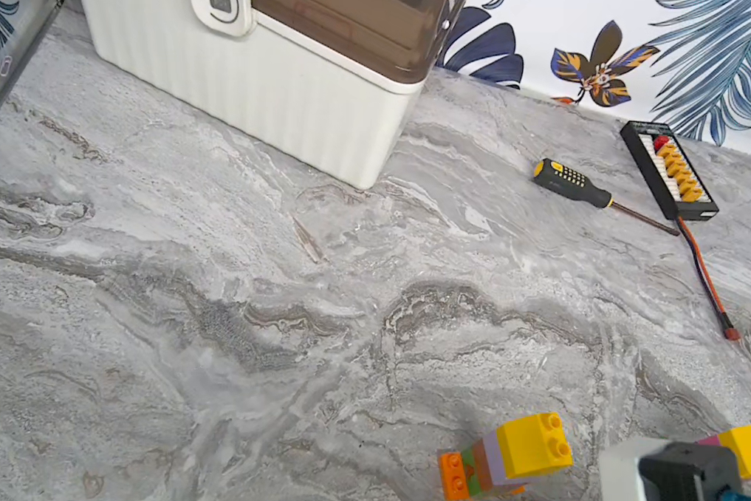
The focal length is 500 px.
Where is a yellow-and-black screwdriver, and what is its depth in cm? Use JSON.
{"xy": [559, 178], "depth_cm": 55.7}
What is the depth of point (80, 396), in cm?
34.8
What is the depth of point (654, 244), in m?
0.568
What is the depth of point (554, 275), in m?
0.510
